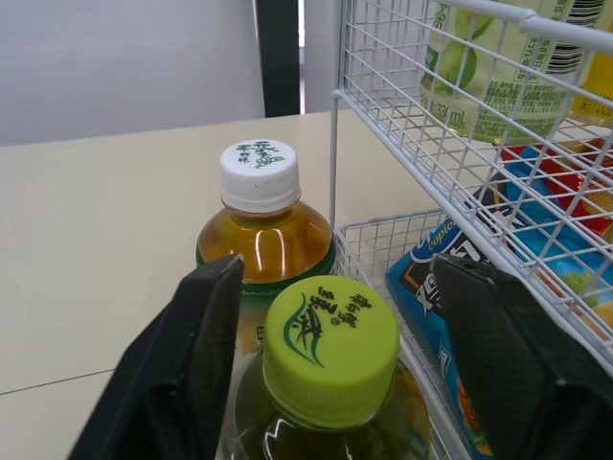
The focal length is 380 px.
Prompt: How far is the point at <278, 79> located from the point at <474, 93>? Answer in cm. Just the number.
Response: 57

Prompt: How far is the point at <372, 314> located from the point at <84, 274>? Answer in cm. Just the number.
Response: 31

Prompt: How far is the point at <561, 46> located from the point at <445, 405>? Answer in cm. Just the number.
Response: 17

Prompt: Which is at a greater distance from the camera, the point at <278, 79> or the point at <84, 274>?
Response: point at <278, 79>

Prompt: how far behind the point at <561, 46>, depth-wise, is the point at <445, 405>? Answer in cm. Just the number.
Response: 7

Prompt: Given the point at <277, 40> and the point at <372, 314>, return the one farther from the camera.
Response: point at <277, 40>

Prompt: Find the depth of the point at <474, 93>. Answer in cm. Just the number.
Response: 14

